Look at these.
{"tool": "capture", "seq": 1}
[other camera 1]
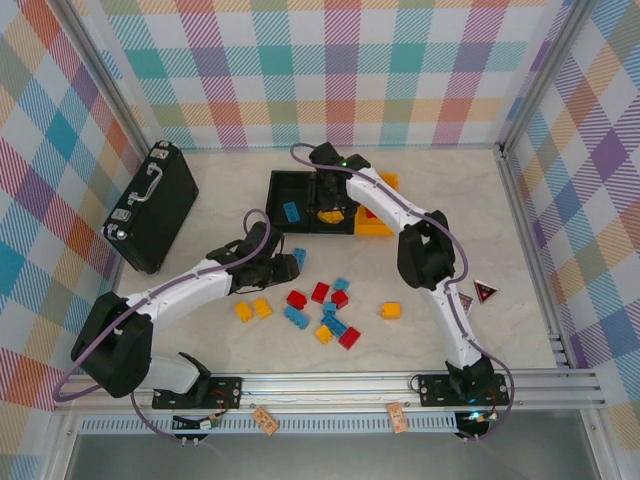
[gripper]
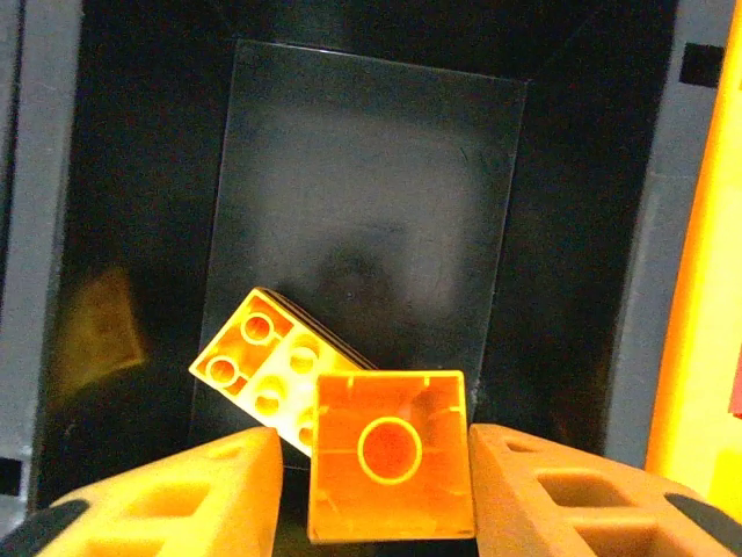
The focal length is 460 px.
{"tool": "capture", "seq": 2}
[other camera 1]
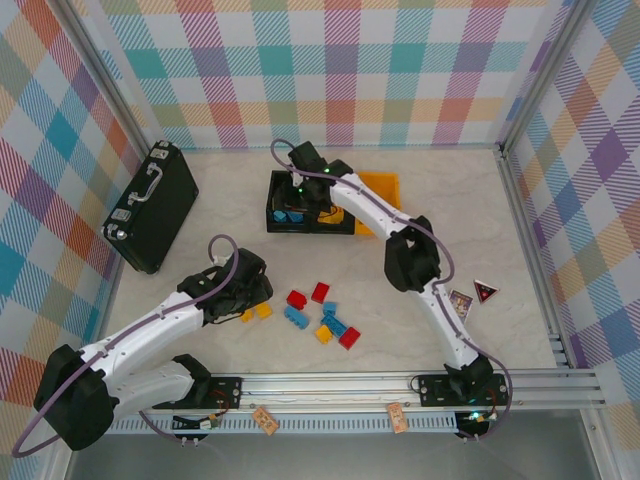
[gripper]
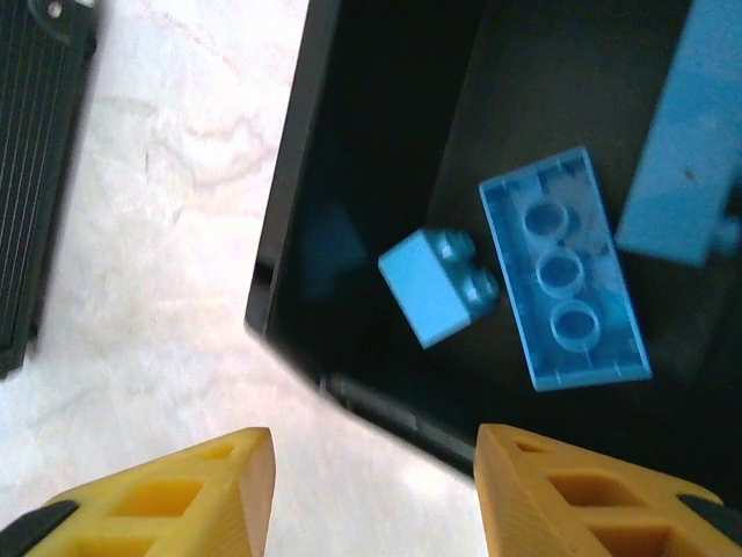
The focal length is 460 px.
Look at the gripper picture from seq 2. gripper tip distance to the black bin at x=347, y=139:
8 centimeters
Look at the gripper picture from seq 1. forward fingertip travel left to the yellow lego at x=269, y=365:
4 centimeters
